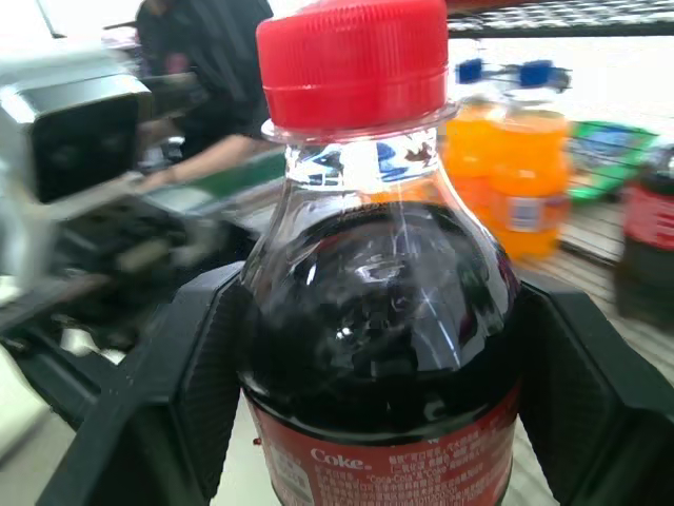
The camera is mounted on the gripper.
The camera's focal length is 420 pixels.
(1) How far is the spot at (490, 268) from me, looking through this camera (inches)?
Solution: 2.9
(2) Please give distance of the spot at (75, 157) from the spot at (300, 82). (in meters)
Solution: 0.107
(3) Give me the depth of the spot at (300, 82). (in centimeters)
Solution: 6.2
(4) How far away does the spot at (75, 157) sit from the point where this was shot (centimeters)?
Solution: 13.5
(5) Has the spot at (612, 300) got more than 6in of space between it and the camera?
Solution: yes
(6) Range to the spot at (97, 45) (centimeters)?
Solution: 14.1
